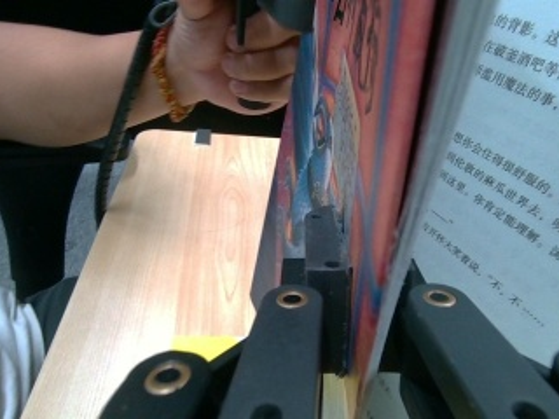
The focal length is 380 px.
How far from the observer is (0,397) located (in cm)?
27.4

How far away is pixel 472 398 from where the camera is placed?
46 millimetres

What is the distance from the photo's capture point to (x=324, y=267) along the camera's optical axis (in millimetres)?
80

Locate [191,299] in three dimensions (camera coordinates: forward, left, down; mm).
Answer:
(329, 74, 77)

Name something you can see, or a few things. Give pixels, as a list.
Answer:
- printed page (544,157)

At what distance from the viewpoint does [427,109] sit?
0.049 meters

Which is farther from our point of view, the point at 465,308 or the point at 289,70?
the point at 289,70

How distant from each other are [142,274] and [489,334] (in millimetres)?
327

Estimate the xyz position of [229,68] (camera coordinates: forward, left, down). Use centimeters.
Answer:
(24.3, 3.1, -8.9)

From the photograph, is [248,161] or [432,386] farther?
[248,161]

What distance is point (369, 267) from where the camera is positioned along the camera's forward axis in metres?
0.070

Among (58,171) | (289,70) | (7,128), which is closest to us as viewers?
(289,70)

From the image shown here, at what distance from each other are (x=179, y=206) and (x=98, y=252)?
0.096 metres

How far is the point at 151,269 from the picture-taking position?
35.1 centimetres

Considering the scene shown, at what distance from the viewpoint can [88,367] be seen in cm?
27.3

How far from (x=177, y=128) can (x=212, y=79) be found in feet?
1.145

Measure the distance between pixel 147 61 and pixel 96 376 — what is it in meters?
0.230

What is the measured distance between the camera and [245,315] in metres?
0.323
